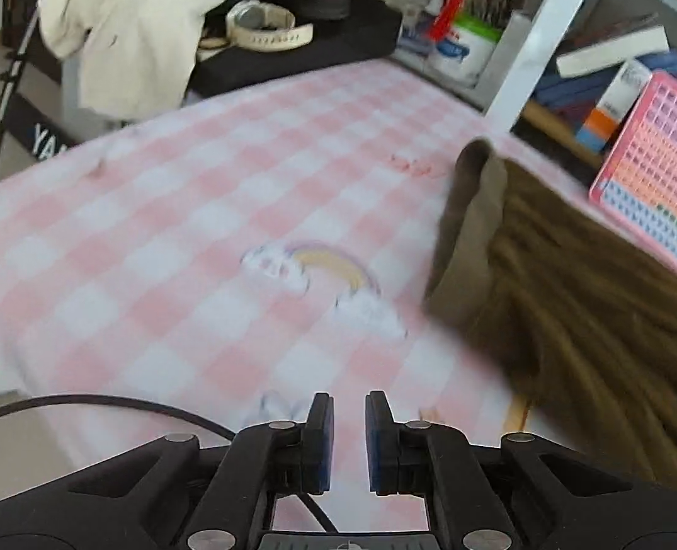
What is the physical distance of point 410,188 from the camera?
39.0 centimetres

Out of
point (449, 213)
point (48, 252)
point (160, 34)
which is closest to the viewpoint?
point (48, 252)

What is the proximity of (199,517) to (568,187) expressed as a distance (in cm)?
58.0

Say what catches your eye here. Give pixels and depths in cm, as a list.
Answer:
- brown garment [621,335]: 30.8 cm

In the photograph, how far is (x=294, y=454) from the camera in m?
0.096

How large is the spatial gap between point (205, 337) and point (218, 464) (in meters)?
0.147

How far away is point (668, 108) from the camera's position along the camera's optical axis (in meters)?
0.469

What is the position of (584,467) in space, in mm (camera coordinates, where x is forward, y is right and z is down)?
(75, 47, 36)

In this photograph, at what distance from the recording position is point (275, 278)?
0.886 feet

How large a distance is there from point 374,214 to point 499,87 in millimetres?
354

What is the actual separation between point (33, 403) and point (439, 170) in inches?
15.02

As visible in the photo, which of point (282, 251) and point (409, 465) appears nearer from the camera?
point (409, 465)

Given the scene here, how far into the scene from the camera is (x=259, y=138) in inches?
14.46

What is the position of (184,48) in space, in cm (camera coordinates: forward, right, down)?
(41.7, -15.6, -22.9)

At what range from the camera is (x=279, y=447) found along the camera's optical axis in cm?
9.4

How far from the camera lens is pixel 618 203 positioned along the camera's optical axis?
1.675 feet

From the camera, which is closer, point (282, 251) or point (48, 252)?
point (48, 252)

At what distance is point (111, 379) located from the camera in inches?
7.64
